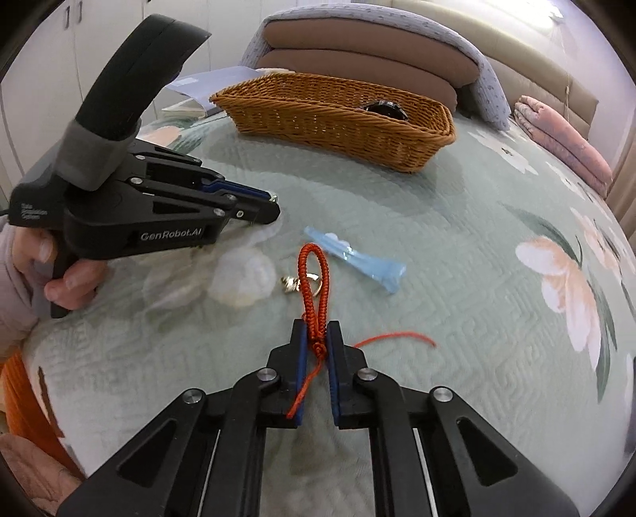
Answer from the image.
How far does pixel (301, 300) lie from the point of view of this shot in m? 0.143 m.
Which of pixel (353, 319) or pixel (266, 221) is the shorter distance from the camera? Pixel (353, 319).
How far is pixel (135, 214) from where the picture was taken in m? 0.081 m.
